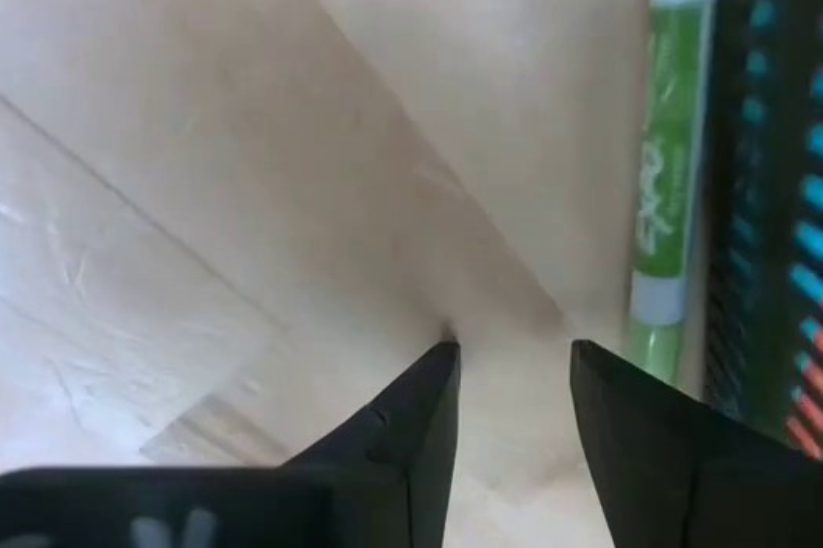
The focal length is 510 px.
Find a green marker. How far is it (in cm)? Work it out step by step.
Location: (667, 180)
Edges: (639, 181), (697, 185)
Apparent span = sqrt((697 - 639)^2 + (185 - 181)^2) = 58 px
True span: about 1.1 cm
Depth = focal length * true span / apparent span = 510 * 1.1 / 58 = 9.7 cm
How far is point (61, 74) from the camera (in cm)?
7.4
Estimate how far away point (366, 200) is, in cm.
9.3
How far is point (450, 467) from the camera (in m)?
0.091
